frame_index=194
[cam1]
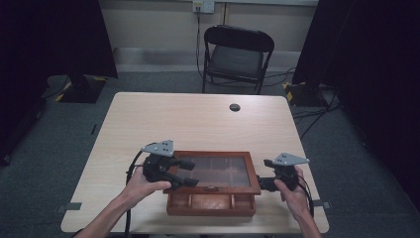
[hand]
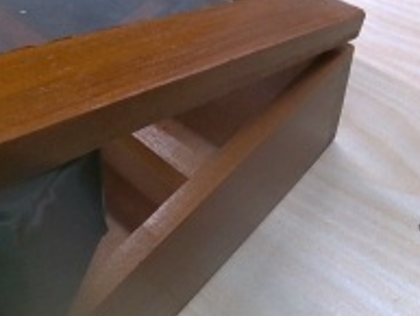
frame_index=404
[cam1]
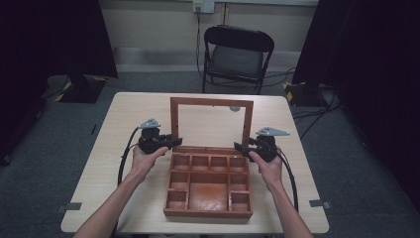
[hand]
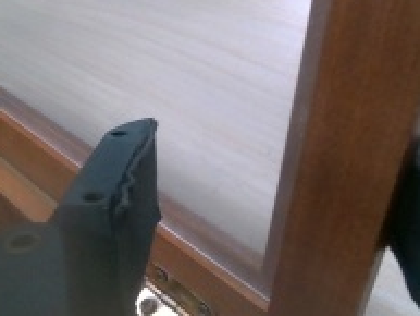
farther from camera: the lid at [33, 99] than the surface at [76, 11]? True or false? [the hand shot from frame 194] False
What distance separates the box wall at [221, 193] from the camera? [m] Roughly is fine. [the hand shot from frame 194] The camera is 0.12 metres from the box wall at [221, 193].
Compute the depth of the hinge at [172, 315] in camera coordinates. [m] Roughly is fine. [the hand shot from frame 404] Looks like 0.10 metres.
